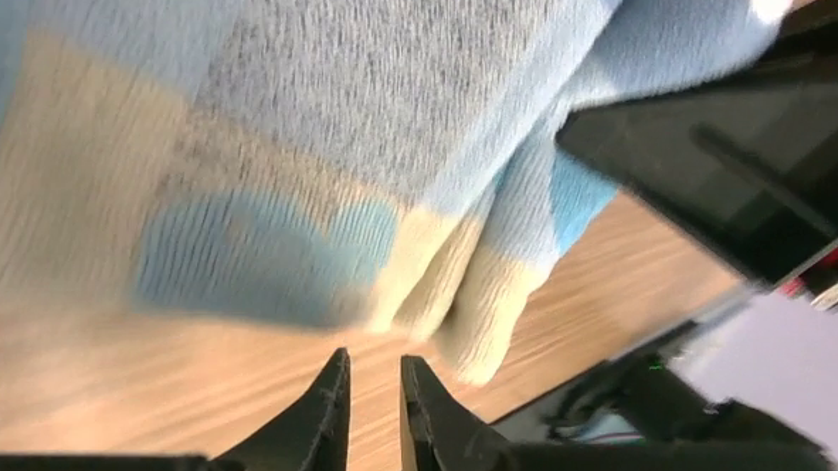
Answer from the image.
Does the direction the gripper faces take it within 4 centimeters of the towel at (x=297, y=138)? no
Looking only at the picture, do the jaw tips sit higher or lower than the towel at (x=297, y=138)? lower
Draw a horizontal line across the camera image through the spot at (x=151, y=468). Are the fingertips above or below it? above
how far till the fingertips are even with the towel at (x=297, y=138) 1.9 centimeters
